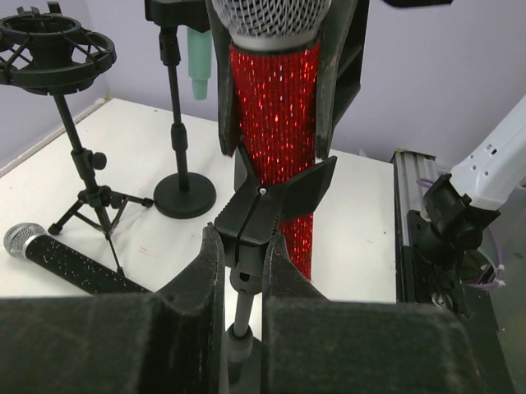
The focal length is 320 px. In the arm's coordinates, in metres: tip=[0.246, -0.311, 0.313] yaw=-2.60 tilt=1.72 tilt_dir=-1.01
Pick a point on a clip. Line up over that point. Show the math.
Clip: at (272, 205)
Spot straight below the gripper: (251, 241)
Offset right in the image ≈ 0.009 m
Offset up in the image ≈ 0.012 m
Image right, in the arm's axes = (cos(yaw), sin(yaw)) = (cos(-2.60), sin(-2.60)) = (-0.857, -0.516)
Image up, in the arm's axes = (-sin(yaw), cos(yaw)) = (0.516, -0.857)
Move = offset right × image right + offset up × image up = 0.009 × (-0.857, -0.516) + 0.012 × (0.516, -0.857) = (-0.002, -0.015) m
Target = tip + move = (0.246, -0.311) + (-0.002, -0.015) = (0.244, -0.326) m
Length of the move = √((-0.002)² + (-0.015)²) = 0.015 m
Lined up before moving (within 0.02 m)? 0.015 < 0.02, so yes
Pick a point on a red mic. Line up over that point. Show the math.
Red mic: at (275, 123)
Spot straight below the gripper: (251, 241)
Offset right in the image ≈ 0.007 m
Offset up in the image ≈ 0.032 m
Image right, in the arm's axes = (cos(yaw), sin(yaw)) = (cos(-2.60), sin(-2.60)) = (-0.857, -0.516)
Image up, in the arm's axes = (-sin(yaw), cos(yaw)) = (0.516, -0.857)
Move = offset right × image right + offset up × image up = 0.007 × (-0.857, -0.516) + 0.032 × (0.516, -0.857) = (0.011, -0.031) m
Target = tip + move = (0.246, -0.311) + (0.011, -0.031) = (0.257, -0.342) m
Length of the move = √(0.011² + (-0.031)²) = 0.033 m
Lined up before moving (within 0.02 m)? 0.033 ≥ 0.02, so no
